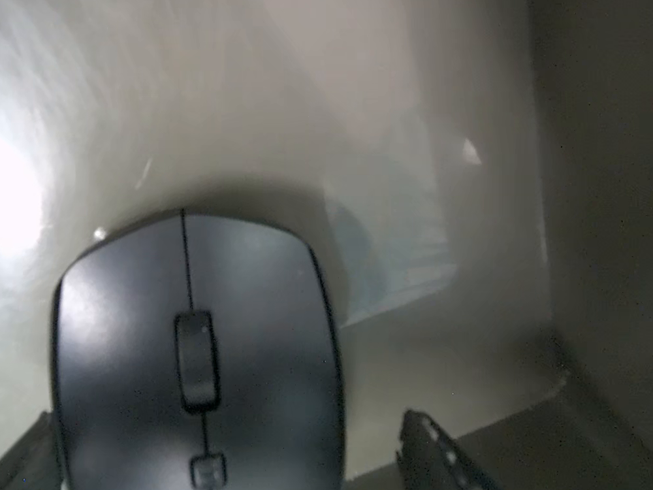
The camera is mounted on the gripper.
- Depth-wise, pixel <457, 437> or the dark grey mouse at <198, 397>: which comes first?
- The dark grey mouse at <198, 397>.
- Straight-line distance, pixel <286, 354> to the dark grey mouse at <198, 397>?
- About 2.0 cm.
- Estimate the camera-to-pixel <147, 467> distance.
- About 9.4 cm.
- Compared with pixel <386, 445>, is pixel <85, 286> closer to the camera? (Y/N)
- Y.
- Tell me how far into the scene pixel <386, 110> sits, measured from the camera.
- About 10.4 cm.
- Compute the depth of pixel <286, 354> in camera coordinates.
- About 9.9 cm.
